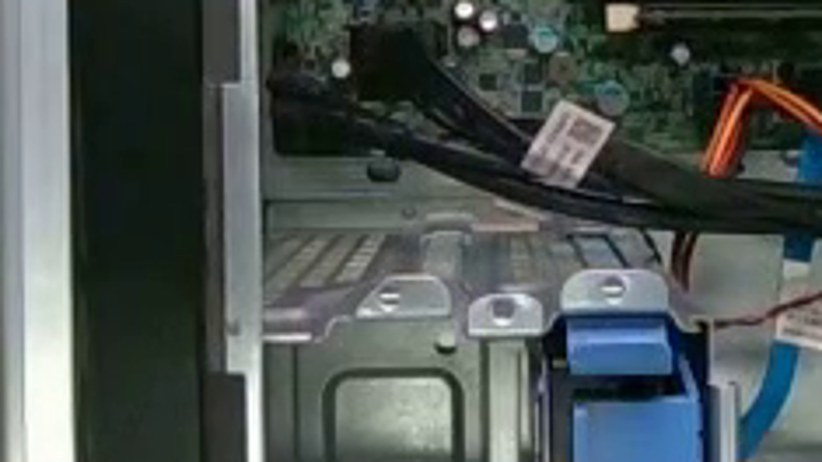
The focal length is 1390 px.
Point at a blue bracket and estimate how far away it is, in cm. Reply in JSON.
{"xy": [641, 414], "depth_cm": 22.7}
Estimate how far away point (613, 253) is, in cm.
29.1
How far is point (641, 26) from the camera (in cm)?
35.9
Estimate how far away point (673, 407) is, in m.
0.23
